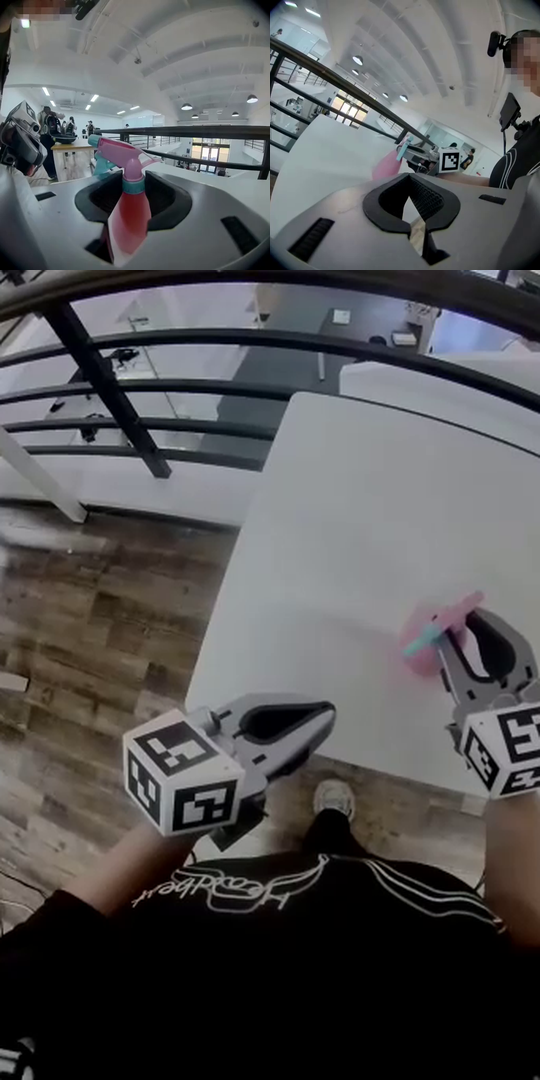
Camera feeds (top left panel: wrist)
Q: What's the distance to the spot at column 192, row 73 from the camera position? (Unit: feet) Answer in JSON.
A: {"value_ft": 9.2}
Q: how far away is the spot at column 83, row 111 from the camera in this shot
(Unit: feet) Answer in JSON.
A: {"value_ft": 20.9}
Q: What's the distance from my viewpoint to the spot at column 180, row 68? (Unit: feet) Answer in JSON.
A: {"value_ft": 8.9}
Q: i need the depth for the spot at column 73, row 75
(Unit: feet) Answer in JSON.
A: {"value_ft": 5.9}
Q: If you stretched a string from the spot at column 180, row 68 straight to the spot at column 160, row 92, how long would it be? (Unit: feet) Answer in JSON.
A: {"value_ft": 6.6}
Q: What distance is the spot at column 76, row 106 from the camera at? (Unit: feet) Answer in JSON.
A: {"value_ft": 19.5}
Q: camera to the spot at column 80, row 124 distance pls
(Unit: feet) Answer in JSON.
A: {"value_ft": 20.9}
